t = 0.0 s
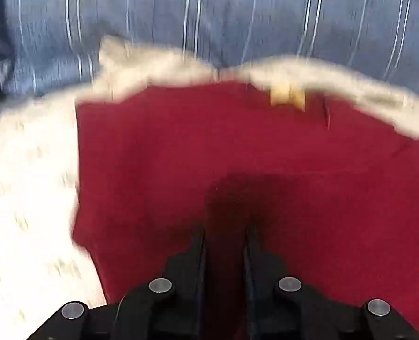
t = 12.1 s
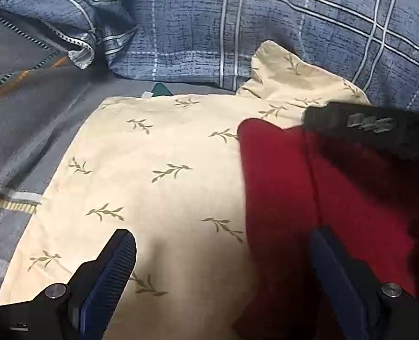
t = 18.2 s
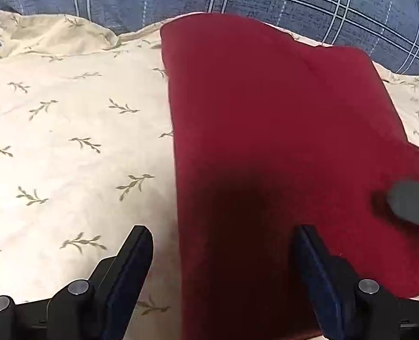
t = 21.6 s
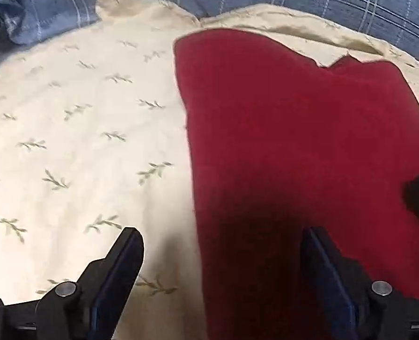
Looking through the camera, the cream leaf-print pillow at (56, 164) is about 19.1 cm away.
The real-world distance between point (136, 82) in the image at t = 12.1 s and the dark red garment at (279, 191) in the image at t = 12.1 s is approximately 19.7 cm.
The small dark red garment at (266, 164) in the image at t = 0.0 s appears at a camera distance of 23.6 cm.
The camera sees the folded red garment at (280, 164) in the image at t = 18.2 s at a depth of 13.9 cm.
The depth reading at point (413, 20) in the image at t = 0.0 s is 33.0 cm.
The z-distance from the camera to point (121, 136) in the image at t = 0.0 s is 22.3 cm.
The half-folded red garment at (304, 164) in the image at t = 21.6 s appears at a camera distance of 14.7 cm.
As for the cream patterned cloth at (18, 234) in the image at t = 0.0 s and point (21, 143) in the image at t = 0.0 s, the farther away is point (21, 143) in the image at t = 0.0 s.
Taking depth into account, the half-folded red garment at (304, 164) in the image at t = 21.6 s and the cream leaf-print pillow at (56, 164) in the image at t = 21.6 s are 16.9 cm apart.
